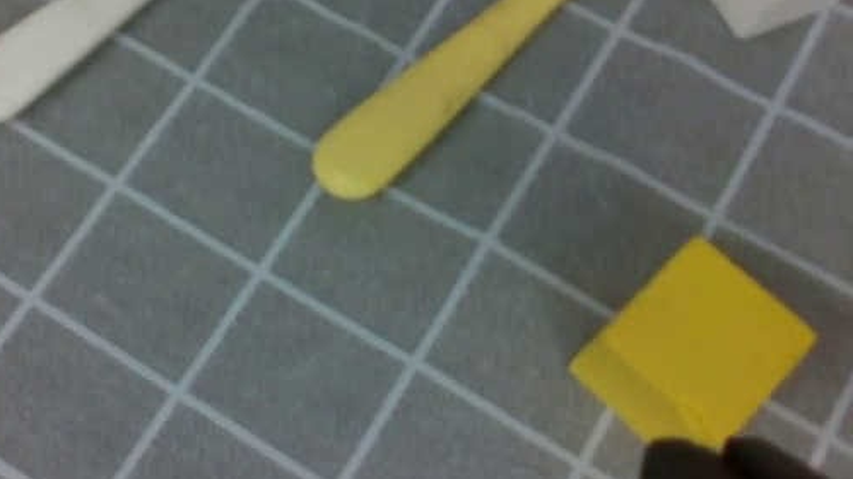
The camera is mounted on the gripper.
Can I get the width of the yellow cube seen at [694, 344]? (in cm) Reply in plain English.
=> Width-wise, the yellow cube seen at [694, 344] comes in at 4.7 cm.
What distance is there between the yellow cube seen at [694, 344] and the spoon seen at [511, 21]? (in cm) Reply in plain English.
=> As the crow flies, the yellow cube seen at [694, 344] to the spoon seen at [511, 21] is 11.0 cm.
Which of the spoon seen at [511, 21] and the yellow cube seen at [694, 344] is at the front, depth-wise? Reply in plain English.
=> Of the spoon seen at [511, 21] and the yellow cube seen at [694, 344], the shallower in depth is the yellow cube.
